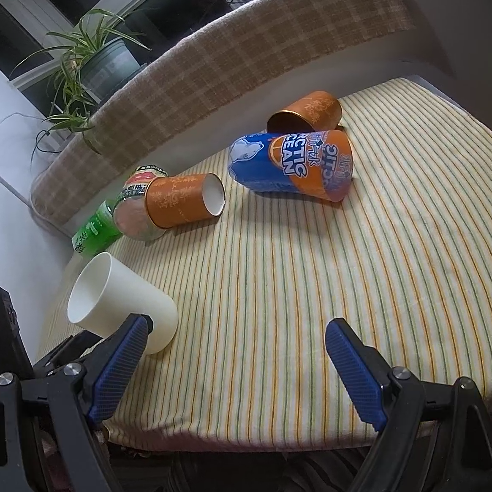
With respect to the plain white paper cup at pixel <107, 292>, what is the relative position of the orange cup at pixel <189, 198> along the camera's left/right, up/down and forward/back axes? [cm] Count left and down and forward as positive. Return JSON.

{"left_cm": -5.1, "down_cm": -9.1, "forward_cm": 10.3}

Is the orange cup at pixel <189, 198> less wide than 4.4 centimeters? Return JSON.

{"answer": false}

